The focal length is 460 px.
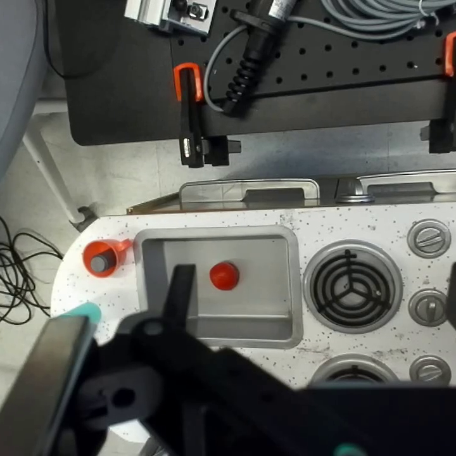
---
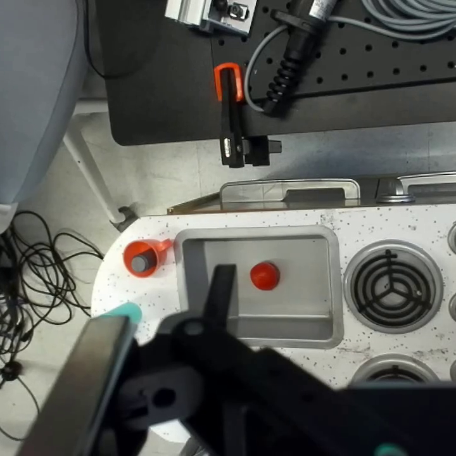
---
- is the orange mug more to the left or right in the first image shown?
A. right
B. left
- B.
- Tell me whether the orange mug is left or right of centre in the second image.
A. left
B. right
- A.
